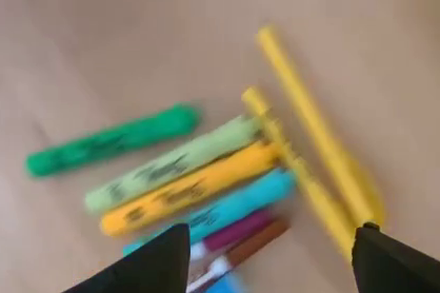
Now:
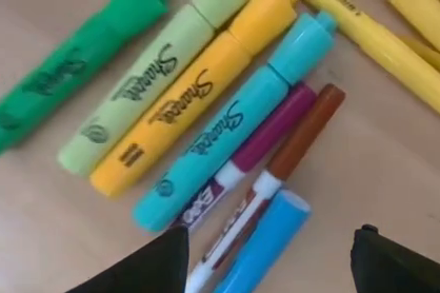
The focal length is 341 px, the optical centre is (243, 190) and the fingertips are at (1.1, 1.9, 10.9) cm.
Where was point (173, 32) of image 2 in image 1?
[193, 146]
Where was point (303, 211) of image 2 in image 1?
out of view
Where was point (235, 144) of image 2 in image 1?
[208, 232]
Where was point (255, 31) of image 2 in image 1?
[242, 167]
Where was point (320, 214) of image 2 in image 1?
out of view
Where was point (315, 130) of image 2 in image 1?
[263, 242]
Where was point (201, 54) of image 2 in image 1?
[204, 167]
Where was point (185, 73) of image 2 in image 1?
[190, 175]
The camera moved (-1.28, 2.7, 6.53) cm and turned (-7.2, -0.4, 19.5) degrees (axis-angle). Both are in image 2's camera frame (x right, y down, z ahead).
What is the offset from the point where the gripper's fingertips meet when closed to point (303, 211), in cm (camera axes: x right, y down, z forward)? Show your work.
Same point in image 1: out of view, so can't triangulate
Depth ~ 16.1 cm
Right of the camera = (x - centre x) * depth / focal length = (303 - 243) * 16.1 / 341 = 2.8 cm
Down from the camera = (y - centre y) * depth / focal length = (211 - 190) * 16.1 / 341 = 1.0 cm
Offset = (right, down, depth) - fingertips = (2.8, 1.0, 16.1) - (1.1, 1.9, 10.9) = (1.7, -0.9, 5.2) cm
Between the fingers? no
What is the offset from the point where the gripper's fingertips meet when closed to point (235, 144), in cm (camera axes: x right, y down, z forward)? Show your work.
Same point in image 1: (208, 232)
Lens distortion: small
Corrected for the turn = (208, 232) rotated by (7.2, 0.4, -19.5) degrees = (219, 199)
Disparity in y = 199 - 144 = 55 px
Pixels from centre = 199 - 190 = 9 px
Depth = (focal length * move down - pixels from centre * move ahead) / disparity = (341 * 2.7 - 9 * 6.53) / 55 = (920.7 - 58.77) / 55 = 861.93 / 55 = 15.7 cm
Right of the camera = (x - centre x) * depth / focal length = (235 - 243) * 15.7 / 341 = -0.4 cm
Down from the camera = (y - centre y) * depth / focal length = (144 - 190) * 15.7 / 341 = -2.1 cm
Offset = (right, down, depth) - fingertips = (-0.4, -2.1, 15.7) - (1.1, 1.9, 10.9) = (-1.5, -4.0, 4.8) cm
Between the fingers? no
